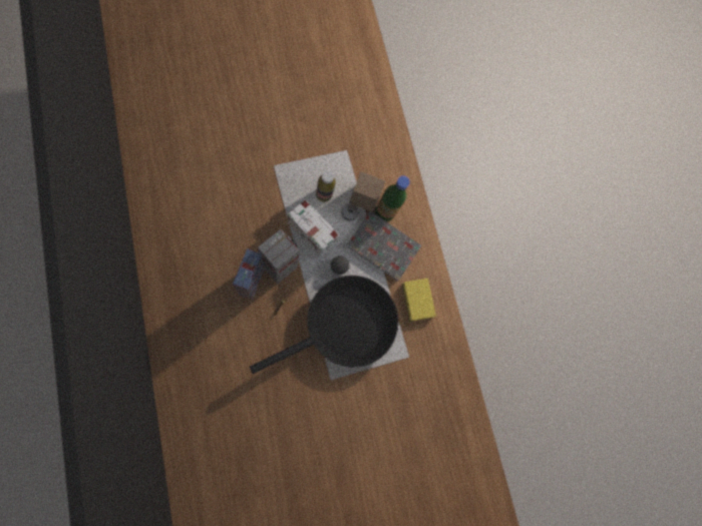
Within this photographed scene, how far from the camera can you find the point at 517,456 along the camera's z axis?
193.9 centimetres

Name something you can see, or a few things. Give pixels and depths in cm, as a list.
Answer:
- box (249, 275): 114.8 cm
- ball (339, 265): 130.3 cm
- bottle (392, 199): 125.3 cm
- book (383, 245): 136.2 cm

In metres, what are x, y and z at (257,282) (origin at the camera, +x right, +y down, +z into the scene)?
(-0.243, 0.049, 1.274)

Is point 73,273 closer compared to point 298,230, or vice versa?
point 73,273

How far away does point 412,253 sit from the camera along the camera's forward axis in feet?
4.486

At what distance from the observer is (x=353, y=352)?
1305 millimetres

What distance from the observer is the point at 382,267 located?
1.348 metres

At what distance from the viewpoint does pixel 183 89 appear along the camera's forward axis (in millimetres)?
1414

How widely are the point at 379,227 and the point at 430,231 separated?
0.155 m

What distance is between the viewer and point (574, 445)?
1.977m

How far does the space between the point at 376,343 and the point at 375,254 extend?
23.8cm

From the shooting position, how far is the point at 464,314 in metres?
2.038

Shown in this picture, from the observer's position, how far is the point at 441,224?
6.933 ft

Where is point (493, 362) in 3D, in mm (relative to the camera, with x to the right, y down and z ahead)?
(578, 401, 2009)

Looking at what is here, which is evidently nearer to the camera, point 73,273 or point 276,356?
point 73,273

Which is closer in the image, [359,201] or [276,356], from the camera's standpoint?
[276,356]

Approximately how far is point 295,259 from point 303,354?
25.7 cm

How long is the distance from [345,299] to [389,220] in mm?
259
